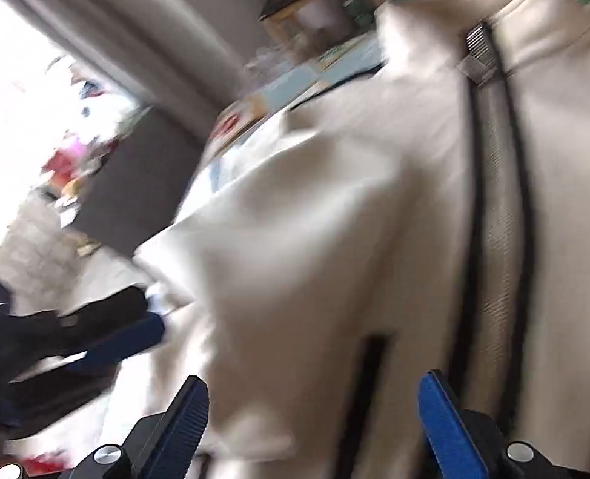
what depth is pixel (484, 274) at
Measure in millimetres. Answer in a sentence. From where the picture was taken, pixel (484, 274) is about 165 millimetres away.
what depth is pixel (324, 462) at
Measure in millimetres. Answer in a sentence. From where the picture was taken, pixel (324, 462) is about 159 millimetres away.
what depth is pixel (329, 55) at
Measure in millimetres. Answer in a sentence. From where the picture was taken, pixel (329, 55) is about 434 millimetres away.
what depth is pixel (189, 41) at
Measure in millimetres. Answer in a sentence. From where the picture was taken, pixel (189, 41) is about 1454 millimetres away.
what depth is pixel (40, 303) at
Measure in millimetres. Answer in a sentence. From where the picture was taken, pixel (40, 303) is about 2034 millimetres away.
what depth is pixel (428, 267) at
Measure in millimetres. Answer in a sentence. From where the picture was taken, pixel (428, 267) is about 184 millimetres away.
